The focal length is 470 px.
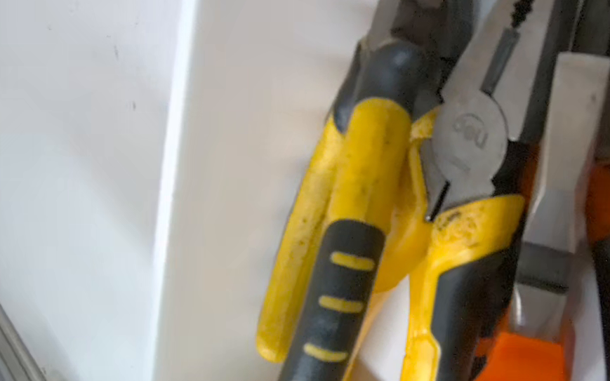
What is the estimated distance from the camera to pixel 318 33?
135mm

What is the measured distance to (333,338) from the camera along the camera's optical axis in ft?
0.359

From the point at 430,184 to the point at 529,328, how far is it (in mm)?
40

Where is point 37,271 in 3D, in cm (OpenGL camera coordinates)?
(-18.0, -5.6, -41.9)

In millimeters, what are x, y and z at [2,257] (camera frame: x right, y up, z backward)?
(-227, -51, -476)

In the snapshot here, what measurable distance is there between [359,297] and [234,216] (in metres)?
0.056

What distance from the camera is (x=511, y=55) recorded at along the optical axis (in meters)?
0.095

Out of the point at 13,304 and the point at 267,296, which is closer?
the point at 267,296

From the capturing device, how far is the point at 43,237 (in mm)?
400

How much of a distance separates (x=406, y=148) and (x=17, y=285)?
43.1cm

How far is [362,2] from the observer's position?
13.3 centimetres

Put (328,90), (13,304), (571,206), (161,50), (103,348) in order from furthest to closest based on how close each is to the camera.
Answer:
(13,304), (103,348), (161,50), (328,90), (571,206)

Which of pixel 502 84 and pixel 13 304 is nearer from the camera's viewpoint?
pixel 502 84

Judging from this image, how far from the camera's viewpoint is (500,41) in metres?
0.098

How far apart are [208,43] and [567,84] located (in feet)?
0.291

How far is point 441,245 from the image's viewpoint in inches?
4.23

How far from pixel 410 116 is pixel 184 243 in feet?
0.252

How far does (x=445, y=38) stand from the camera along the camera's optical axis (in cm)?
11.2

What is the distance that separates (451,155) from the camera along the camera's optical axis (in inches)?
4.17

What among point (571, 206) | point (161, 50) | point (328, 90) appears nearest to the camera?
point (571, 206)

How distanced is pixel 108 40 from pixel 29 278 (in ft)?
0.722

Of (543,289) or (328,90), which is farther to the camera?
(328,90)

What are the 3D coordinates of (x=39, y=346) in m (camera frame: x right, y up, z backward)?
(-0.190, -0.113, -0.443)
